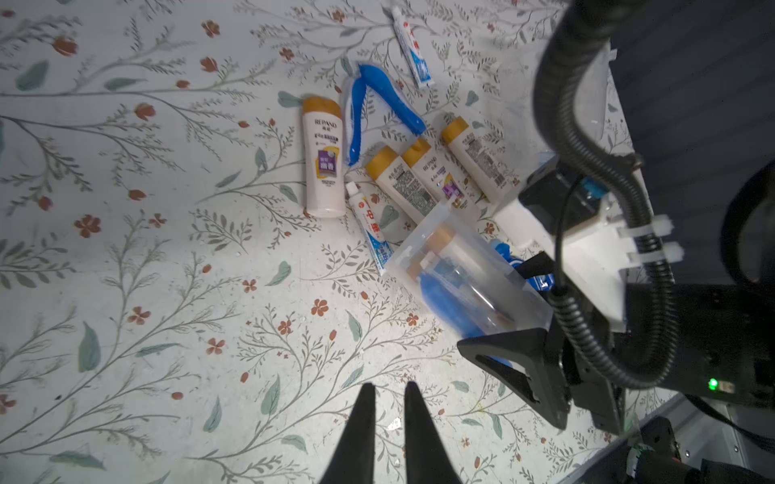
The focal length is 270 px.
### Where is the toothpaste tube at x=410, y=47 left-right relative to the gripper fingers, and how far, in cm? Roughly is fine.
3 cm right

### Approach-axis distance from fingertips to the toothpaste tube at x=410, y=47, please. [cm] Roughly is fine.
36 cm

